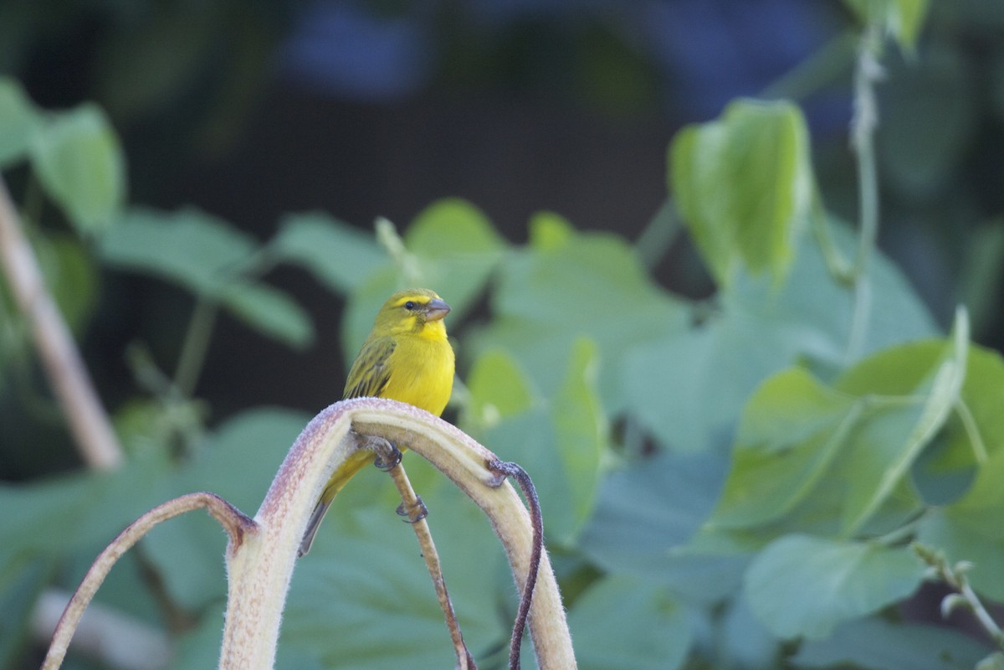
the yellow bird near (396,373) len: 11 cm
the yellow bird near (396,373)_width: 4 cm
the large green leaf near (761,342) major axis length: 17 cm
